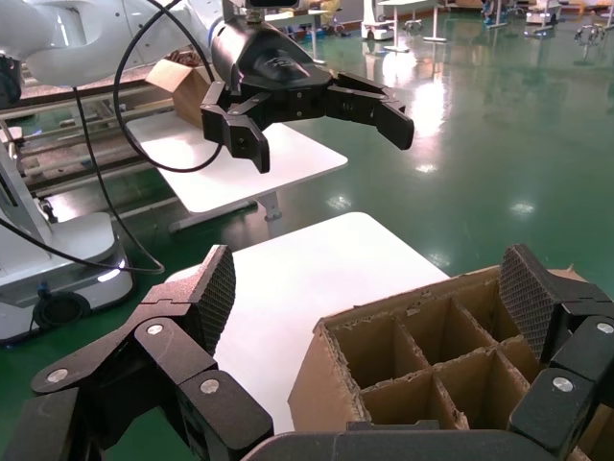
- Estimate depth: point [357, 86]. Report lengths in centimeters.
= 34.9
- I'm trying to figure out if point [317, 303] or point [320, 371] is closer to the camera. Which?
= point [320, 371]
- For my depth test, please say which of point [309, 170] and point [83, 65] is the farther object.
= point [309, 170]
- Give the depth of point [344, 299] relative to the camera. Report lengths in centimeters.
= 89.5
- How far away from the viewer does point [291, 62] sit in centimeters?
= 35.1
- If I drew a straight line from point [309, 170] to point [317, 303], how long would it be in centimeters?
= 67.3
